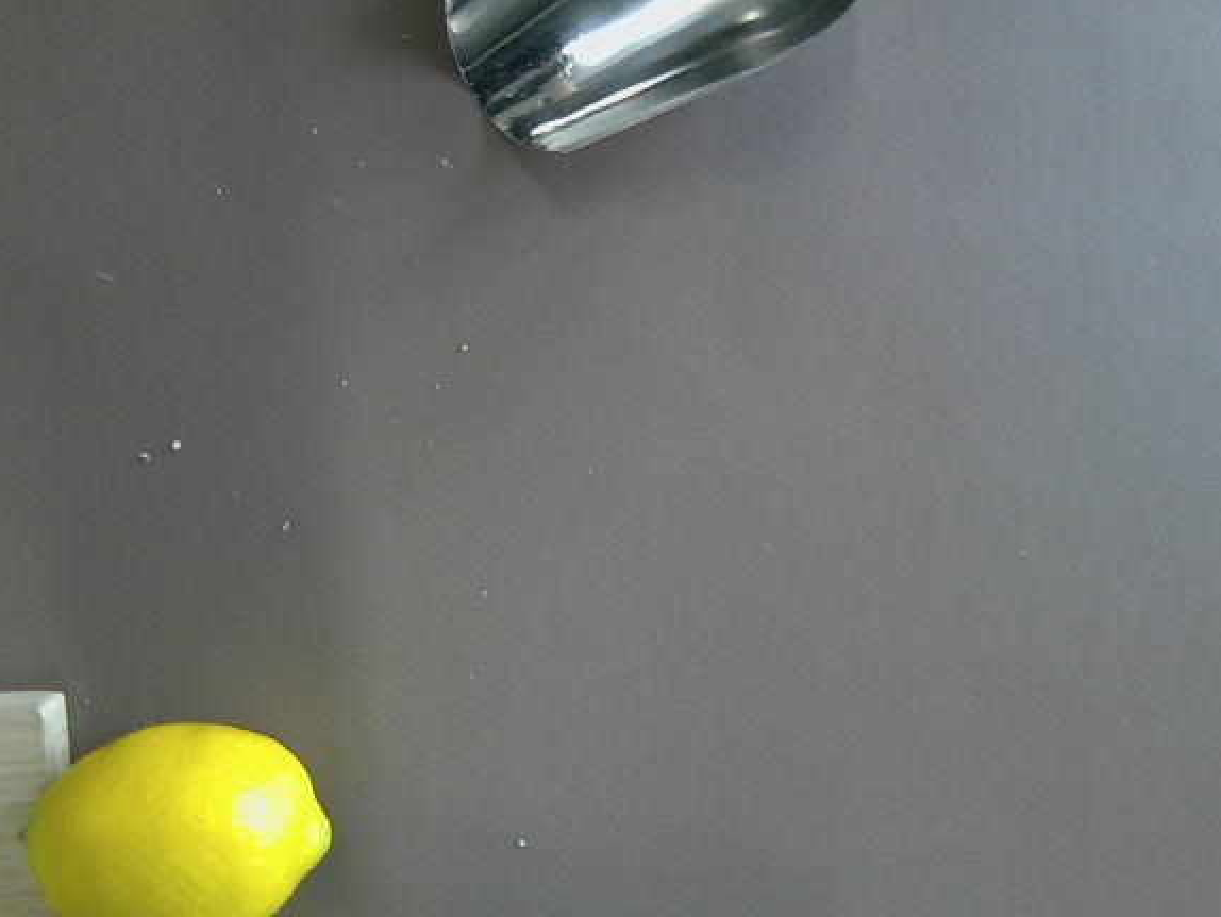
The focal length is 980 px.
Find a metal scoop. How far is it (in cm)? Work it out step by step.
Location: (598, 11)
Edge pixels: (447, 23), (828, 23)
Size in the image = 828 - 447 = 381 px
Actual size ≈ 12.3 cm
Distance = focal length × actual size / size in the image = 980 × 12.3 / 381 = 31.6 cm
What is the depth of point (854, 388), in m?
0.355
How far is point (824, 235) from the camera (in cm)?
34.9
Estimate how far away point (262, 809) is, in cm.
30.2
